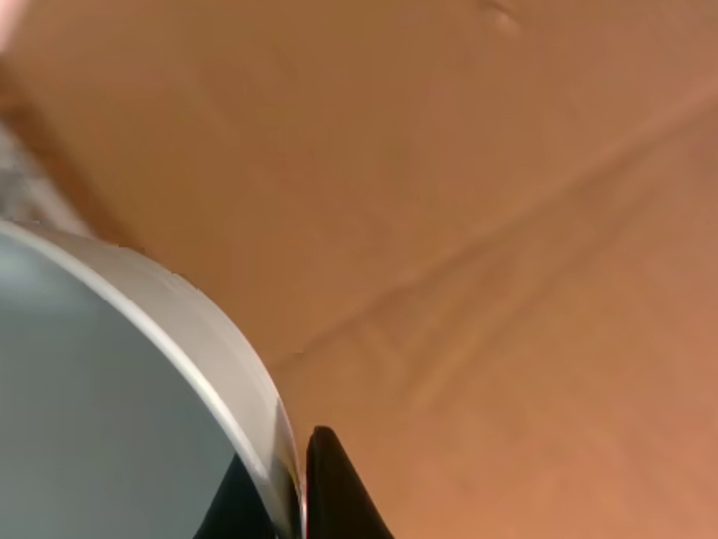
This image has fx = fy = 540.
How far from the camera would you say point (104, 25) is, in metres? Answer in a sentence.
In camera coordinates, point (104, 25) has a depth of 0.422 metres.
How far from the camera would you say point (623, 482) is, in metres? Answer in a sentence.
In camera coordinates, point (623, 482) has a depth of 0.425 metres.
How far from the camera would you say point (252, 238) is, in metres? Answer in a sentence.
In camera coordinates, point (252, 238) has a depth of 0.455 metres.
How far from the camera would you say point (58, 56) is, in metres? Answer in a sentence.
In camera coordinates, point (58, 56) has a depth of 0.448 metres.
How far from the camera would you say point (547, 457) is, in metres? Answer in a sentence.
In camera coordinates, point (547, 457) has a depth of 0.439 metres.
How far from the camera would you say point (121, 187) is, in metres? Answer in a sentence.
In camera coordinates, point (121, 187) has a depth of 0.479 metres.
